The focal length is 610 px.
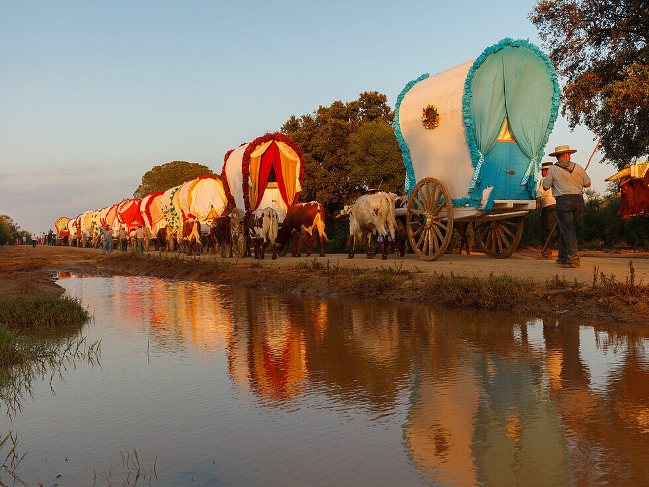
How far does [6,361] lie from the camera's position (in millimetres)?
5863

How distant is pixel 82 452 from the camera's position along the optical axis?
11.5 feet

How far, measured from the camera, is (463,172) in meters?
13.8

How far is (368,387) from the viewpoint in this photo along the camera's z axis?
480cm

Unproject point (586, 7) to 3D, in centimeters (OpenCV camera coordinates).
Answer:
(843, -758, 1937)

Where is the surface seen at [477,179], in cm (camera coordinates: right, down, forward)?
(337, -141, 1331)

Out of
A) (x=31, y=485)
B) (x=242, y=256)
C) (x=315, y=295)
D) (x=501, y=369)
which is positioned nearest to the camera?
(x=31, y=485)

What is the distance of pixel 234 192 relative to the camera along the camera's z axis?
23.6 m

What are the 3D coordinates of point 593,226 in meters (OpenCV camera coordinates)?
(10.99, -0.68, 24.63)

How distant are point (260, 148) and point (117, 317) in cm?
1325

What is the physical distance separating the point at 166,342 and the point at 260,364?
1807mm

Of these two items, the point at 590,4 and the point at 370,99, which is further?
the point at 370,99

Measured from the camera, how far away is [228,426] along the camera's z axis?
392 cm

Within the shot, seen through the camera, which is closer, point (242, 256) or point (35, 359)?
point (35, 359)

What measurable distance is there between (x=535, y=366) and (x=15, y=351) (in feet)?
16.4

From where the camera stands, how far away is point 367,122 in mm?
32346

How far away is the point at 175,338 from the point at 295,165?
52.2 feet

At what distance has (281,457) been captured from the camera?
3343 mm

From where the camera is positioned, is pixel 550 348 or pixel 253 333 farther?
pixel 253 333

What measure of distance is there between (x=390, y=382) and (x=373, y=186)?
24.9 m

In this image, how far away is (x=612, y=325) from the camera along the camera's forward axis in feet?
23.6

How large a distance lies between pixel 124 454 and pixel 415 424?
176 cm

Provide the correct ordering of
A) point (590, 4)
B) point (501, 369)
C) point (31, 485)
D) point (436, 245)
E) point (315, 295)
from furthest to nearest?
point (590, 4) → point (436, 245) → point (315, 295) → point (501, 369) → point (31, 485)
